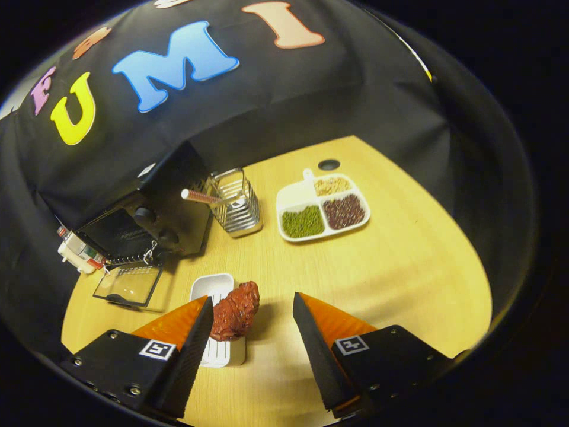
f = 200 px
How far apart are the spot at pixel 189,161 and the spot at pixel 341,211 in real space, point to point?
about 32.7 cm
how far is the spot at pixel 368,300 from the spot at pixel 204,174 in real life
about 43.2 cm
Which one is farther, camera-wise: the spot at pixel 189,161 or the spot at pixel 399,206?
the spot at pixel 189,161
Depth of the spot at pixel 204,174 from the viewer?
about 41.6 cm
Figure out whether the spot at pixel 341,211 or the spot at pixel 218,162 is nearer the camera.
the spot at pixel 341,211
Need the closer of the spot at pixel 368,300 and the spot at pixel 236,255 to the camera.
the spot at pixel 368,300
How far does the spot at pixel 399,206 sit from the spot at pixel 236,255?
about 28.9 cm
